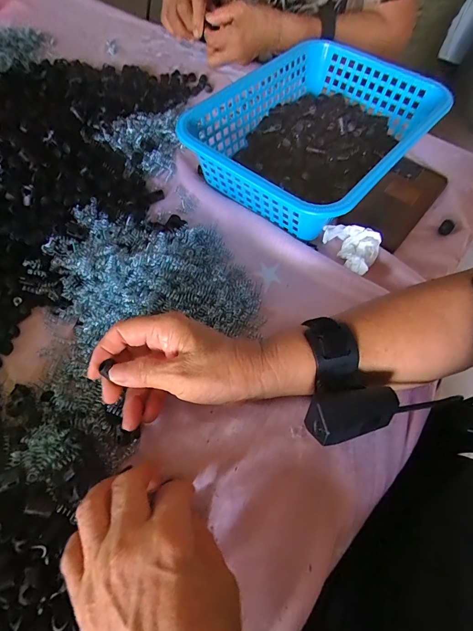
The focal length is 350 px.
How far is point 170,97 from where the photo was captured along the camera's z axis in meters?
0.525

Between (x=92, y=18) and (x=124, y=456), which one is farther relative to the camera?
(x=92, y=18)

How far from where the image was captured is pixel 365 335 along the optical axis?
0.925 feet

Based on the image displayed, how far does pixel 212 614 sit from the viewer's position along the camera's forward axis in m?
0.171

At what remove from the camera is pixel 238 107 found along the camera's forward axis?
0.429m

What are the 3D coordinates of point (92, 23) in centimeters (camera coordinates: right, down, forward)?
(-28.0, -56.9, 67.5)

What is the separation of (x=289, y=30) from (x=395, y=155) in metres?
0.392

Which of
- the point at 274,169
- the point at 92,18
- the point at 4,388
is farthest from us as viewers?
the point at 92,18

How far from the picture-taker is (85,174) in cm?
39.5

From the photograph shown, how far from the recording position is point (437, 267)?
1.281ft

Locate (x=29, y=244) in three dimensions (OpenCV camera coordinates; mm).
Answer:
(-210, -72, 351)

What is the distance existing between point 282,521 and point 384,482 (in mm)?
87

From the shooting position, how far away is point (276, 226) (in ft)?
1.295

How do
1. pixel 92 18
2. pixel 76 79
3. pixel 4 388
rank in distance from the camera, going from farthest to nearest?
1. pixel 92 18
2. pixel 76 79
3. pixel 4 388

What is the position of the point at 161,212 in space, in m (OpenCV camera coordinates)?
(-0.091, -0.124, 0.417)

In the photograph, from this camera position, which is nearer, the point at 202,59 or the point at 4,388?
the point at 4,388

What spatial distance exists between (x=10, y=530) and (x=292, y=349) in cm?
22.8

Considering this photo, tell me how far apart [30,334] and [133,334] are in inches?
5.76

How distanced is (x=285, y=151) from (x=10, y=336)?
37.5 centimetres

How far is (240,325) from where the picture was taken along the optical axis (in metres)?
0.343

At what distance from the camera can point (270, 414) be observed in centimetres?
30.0

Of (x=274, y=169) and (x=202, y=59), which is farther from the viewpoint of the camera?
(x=202, y=59)

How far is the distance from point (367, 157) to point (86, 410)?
430 mm
